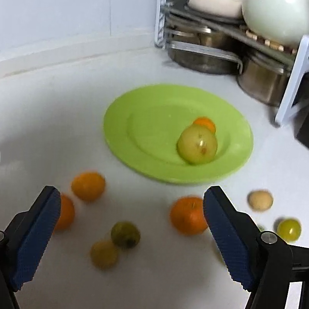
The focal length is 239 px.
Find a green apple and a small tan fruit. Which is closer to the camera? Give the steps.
Green apple: at (197, 144), depth ~ 26.6 cm
Small tan fruit: at (260, 200), depth ~ 22.9 cm
Compare the depths: 22.9 < 26.6
Closer to the camera: small tan fruit
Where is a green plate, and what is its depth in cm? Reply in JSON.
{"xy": [144, 136], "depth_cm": 33.7}
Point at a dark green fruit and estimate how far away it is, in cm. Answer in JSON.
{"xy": [124, 235], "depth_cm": 20.0}
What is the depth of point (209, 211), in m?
0.10
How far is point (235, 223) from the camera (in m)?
0.08
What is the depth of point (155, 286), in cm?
17.8
